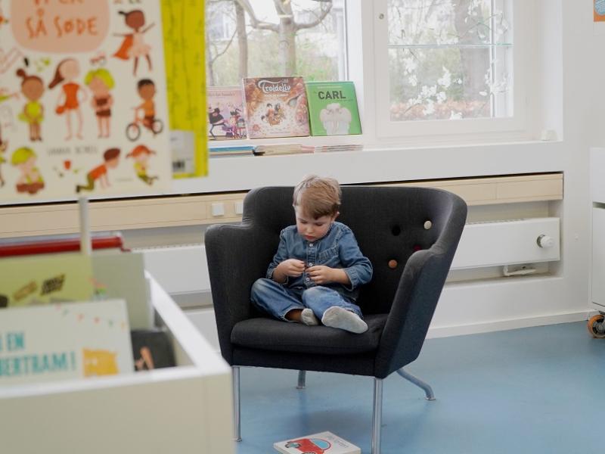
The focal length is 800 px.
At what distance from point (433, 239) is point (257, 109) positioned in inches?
55.1

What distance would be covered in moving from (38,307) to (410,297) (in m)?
1.41

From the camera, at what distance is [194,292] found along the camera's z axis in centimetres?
348

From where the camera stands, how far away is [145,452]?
0.95m

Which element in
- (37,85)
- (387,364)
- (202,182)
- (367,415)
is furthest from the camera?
(202,182)

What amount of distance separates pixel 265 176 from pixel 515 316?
1415mm

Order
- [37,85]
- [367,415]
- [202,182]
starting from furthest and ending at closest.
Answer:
1. [202,182]
2. [367,415]
3. [37,85]

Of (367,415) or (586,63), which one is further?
(586,63)

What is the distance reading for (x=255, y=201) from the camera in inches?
111

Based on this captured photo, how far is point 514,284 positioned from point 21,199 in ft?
10.3

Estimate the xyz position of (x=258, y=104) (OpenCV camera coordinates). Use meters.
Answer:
(-0.21, -0.57, 3.74)

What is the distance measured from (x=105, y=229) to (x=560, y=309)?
2211 mm

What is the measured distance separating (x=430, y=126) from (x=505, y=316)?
0.98 meters

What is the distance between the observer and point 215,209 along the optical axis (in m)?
3.40

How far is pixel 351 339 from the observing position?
2.36m

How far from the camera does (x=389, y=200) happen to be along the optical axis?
110 inches

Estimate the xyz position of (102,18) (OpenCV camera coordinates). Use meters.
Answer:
(-0.26, -0.27, 1.05)

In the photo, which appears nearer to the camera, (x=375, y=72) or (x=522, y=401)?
(x=522, y=401)

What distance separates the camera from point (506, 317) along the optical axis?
3859mm

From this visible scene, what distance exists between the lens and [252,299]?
2637 mm

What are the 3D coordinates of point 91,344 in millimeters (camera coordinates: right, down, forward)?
(-279, 155, 1060)

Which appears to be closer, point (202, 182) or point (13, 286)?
point (13, 286)

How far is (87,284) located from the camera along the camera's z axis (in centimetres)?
112
